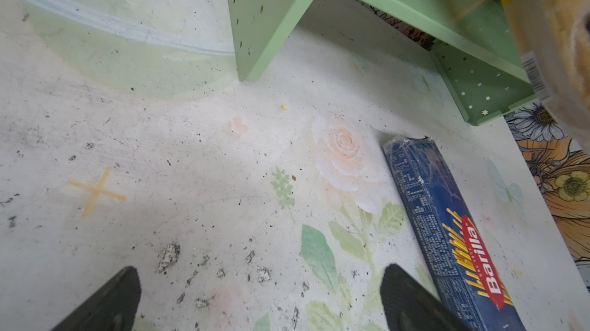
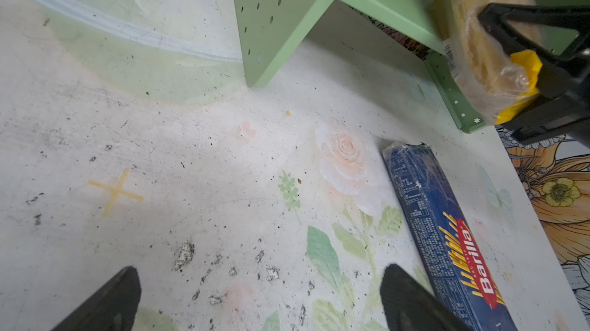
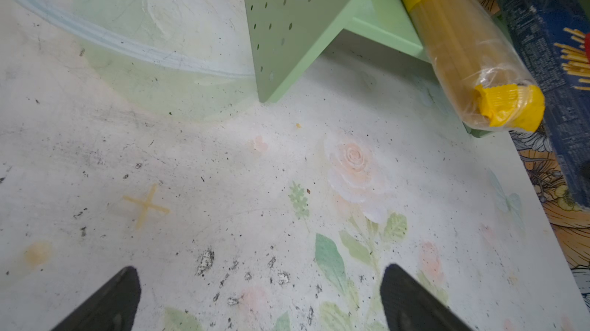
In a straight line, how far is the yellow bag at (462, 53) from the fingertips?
228 mm
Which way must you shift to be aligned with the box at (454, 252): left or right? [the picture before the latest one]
right
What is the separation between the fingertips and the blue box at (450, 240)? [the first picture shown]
255 mm
